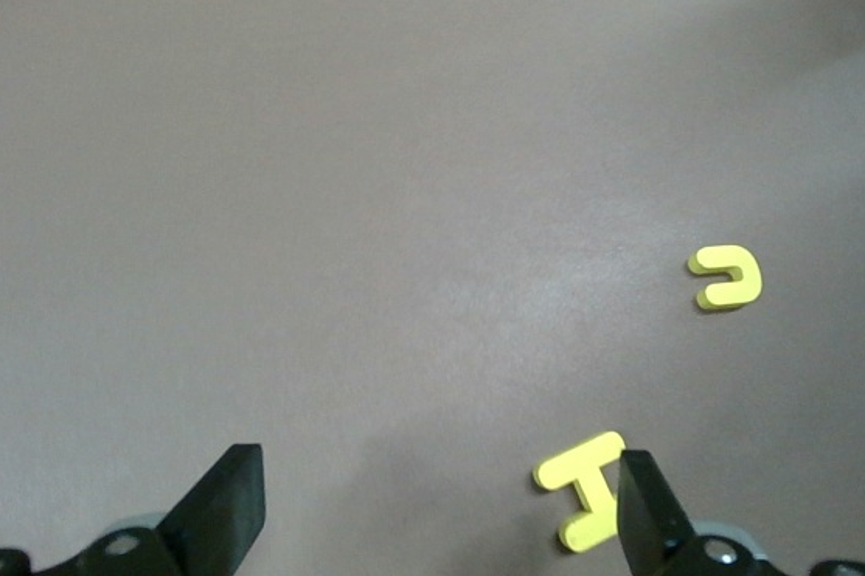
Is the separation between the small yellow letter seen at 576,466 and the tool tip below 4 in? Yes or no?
Yes
